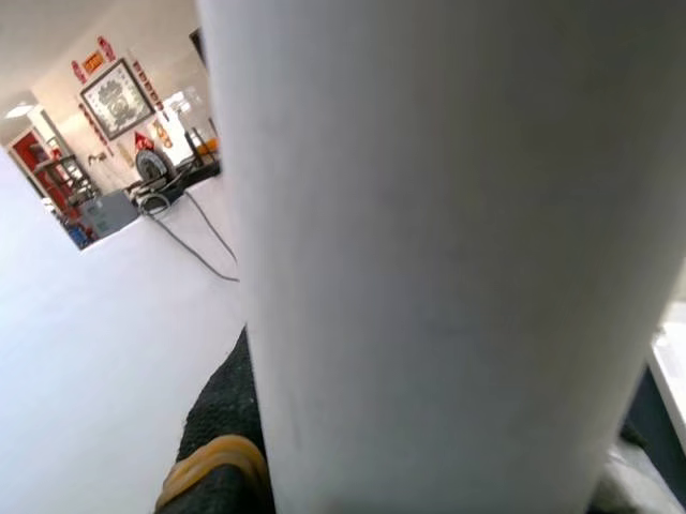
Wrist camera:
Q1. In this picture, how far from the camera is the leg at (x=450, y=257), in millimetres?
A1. 48 mm

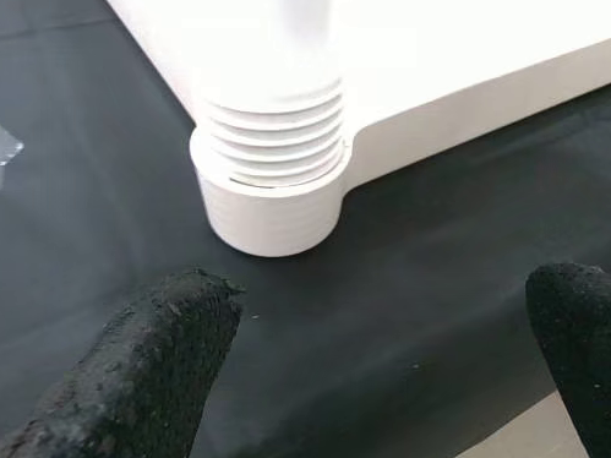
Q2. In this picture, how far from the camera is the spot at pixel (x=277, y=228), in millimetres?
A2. 189 mm

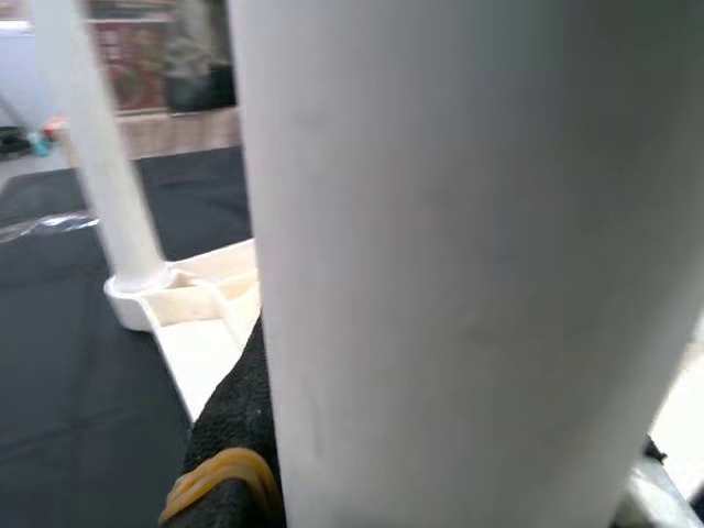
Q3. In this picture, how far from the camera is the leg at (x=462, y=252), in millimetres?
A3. 49 mm

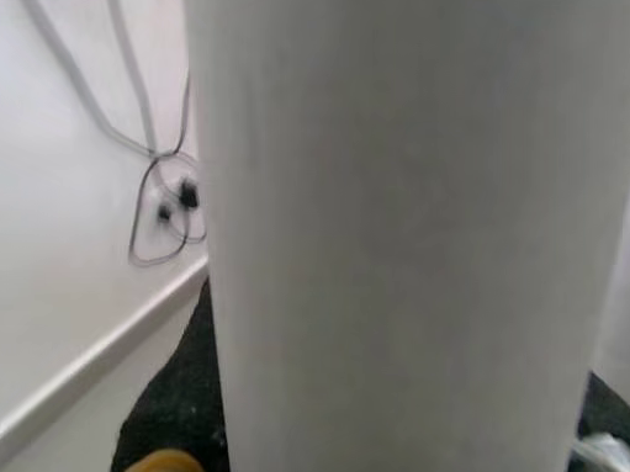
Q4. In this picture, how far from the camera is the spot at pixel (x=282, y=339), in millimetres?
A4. 57 mm

